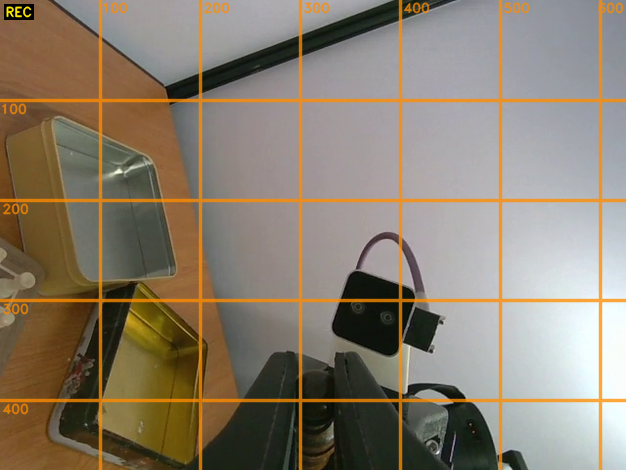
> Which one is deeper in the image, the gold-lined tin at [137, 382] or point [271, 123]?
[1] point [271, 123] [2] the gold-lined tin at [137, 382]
1
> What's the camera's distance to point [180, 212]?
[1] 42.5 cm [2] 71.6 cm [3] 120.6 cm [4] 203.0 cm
2
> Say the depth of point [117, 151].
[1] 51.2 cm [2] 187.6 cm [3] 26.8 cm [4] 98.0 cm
1
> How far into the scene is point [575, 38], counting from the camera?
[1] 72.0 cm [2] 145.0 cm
1
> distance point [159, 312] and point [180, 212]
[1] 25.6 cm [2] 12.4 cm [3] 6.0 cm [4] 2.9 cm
1
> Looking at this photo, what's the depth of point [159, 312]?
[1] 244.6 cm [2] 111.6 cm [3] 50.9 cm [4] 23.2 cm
3
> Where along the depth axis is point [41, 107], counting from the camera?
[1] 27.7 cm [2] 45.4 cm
2
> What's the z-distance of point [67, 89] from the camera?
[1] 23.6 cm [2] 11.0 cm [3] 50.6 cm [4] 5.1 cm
3
